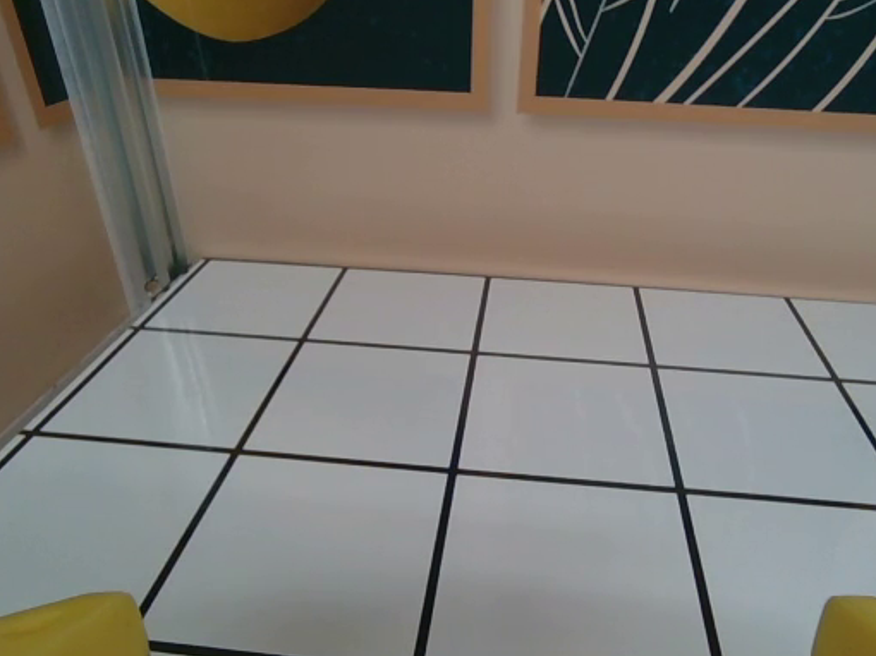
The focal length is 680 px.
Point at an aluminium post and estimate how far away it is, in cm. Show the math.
Pixel: (105, 119)
Opposite edges: (82, 140), (159, 117)
Size in the image = √((159 − 82)² + (140 − 117)²) = 80 px
True size ≈ 5.3 cm
Distance from the camera = focal length × true size ÷ size in the image = 680 × 5.3 ÷ 80 = 45.0 cm
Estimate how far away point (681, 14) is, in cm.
40.2
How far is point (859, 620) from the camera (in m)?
0.085
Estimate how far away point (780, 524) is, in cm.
27.9
